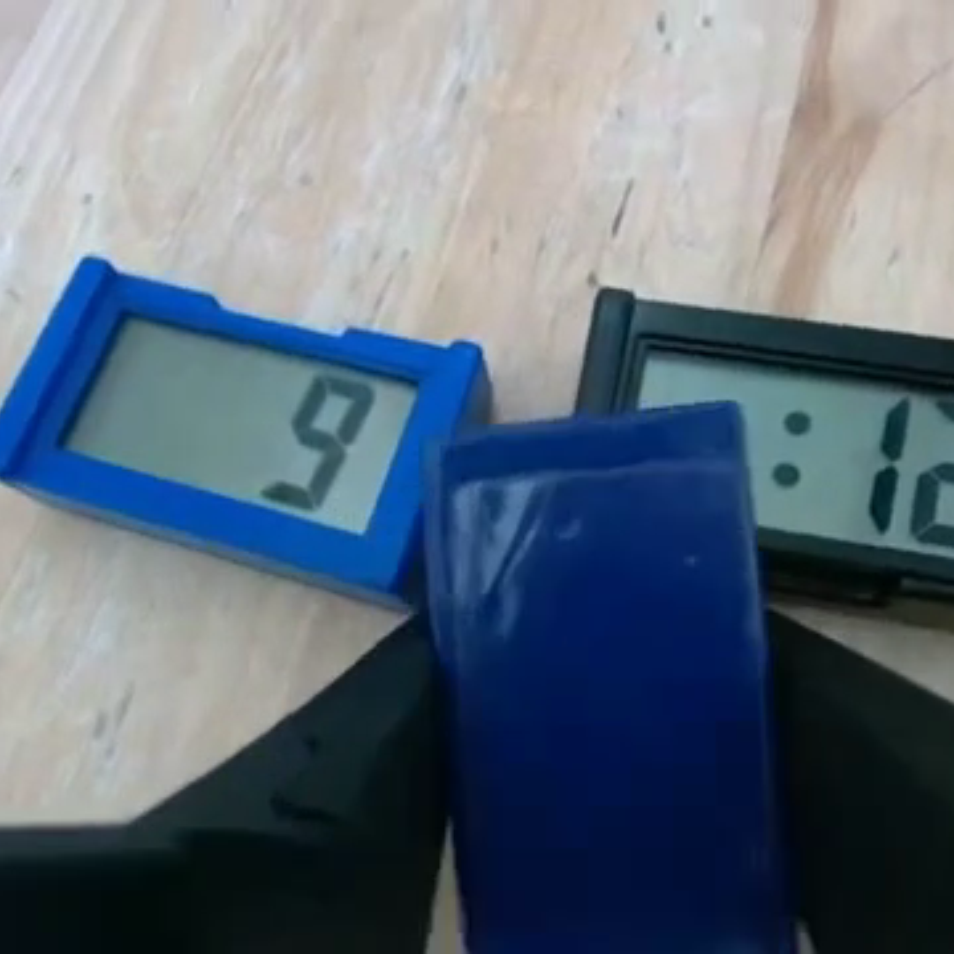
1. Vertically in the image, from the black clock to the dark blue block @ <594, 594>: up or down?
down
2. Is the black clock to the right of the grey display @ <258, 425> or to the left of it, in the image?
right
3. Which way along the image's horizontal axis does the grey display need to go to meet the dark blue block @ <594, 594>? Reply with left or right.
right
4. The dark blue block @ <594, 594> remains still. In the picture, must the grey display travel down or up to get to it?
down
